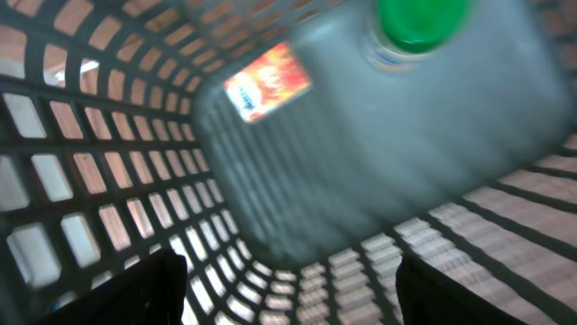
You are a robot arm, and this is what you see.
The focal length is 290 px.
Query: Say how far the orange printed packet at <273, 79> is from the grey plastic lattice basket at <117, 67>. [m] Digits only.
Result: 0.136
Query: Could you tell me how long the orange printed packet is in the real world in m? Digits only.
Result: 0.077
Query: Determine whether the orange printed packet is narrower than 0.12 m.
Result: yes
Query: hey which is further back, the orange printed packet or the grey plastic lattice basket
Result: orange printed packet
